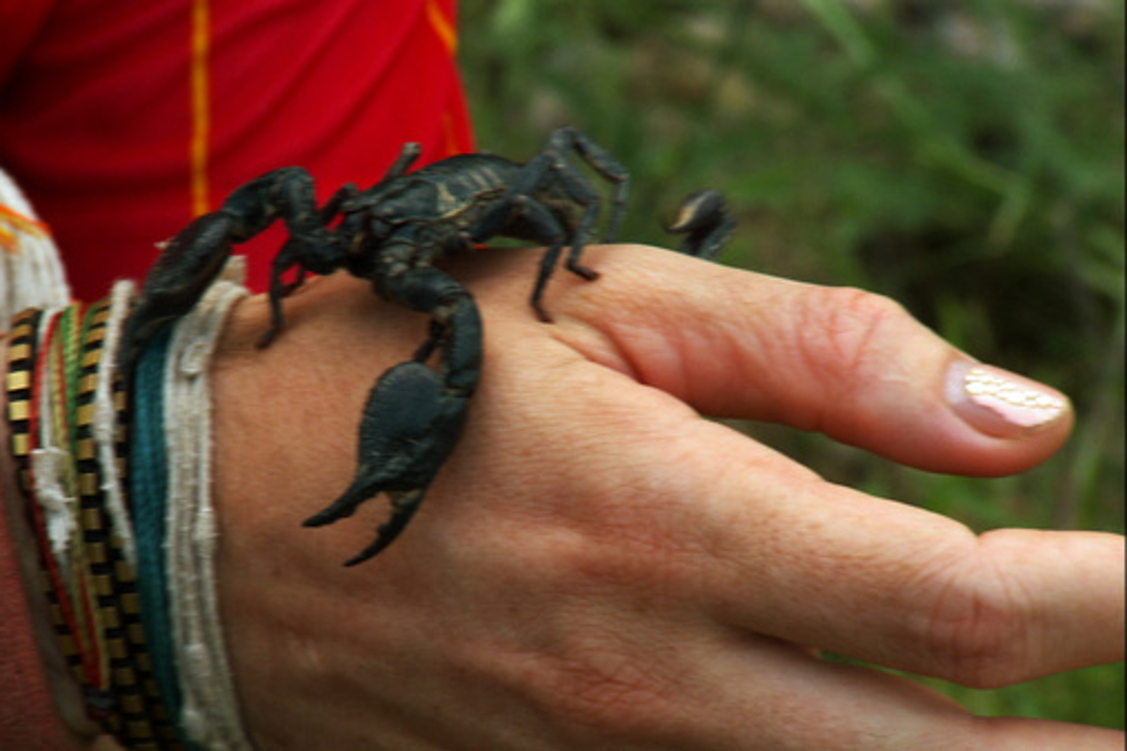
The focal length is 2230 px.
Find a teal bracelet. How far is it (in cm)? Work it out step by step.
Position in the image: (154, 514)
Edges: (150, 341), (176, 723)
Size in the image = √((176 - 150)² + (723 - 341)²) = 383 px
True size ≈ 5.3 cm
Distance from the camera = focal length · true size / size in the image = 2230 · 5.3 / 383 = 30.9 cm
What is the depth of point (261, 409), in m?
0.311
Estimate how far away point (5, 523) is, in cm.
30.8
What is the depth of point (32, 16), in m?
0.398
